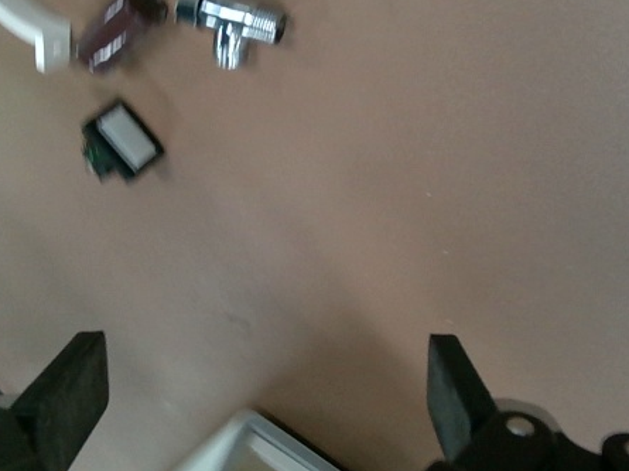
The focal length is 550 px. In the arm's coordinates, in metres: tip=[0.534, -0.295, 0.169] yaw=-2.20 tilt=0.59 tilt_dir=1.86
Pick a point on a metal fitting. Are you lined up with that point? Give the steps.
Metal fitting: at (229, 24)
Spot straight below the gripper: (398, 118)
Offset right in the image: about -0.089 m
Offset up in the image: about 0.050 m
Image right, in the arm's axes = (cos(yaw), sin(yaw)) = (cos(-2.20), sin(-2.20)) = (-0.589, -0.808)
Image up, in the arm's axes = (-sin(yaw), cos(yaw)) = (0.808, -0.589)
Move = offset right * image right + offset up * image up = -0.089 * (-0.589, -0.808) + 0.050 * (0.808, -0.589) = (0.093, 0.042) m
New position = tip + move = (0.534, -0.295) + (0.093, 0.042) = (0.627, -0.253) m
Length of the move = sqrt(0.093^2 + 0.042^2) = 0.102 m
Lined up (within 0.02 m)? 0.102 >= 0.02, so no
